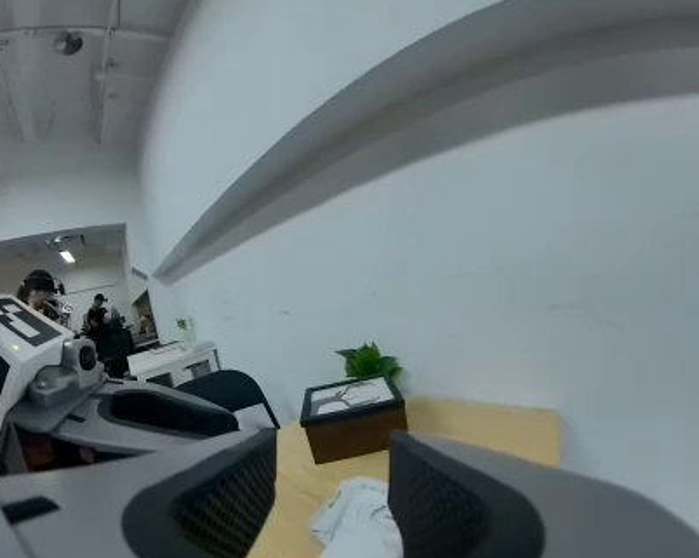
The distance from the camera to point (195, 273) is 176.0 cm.
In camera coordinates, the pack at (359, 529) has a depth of 26.5 cm.
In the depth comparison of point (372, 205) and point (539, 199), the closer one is point (539, 199).
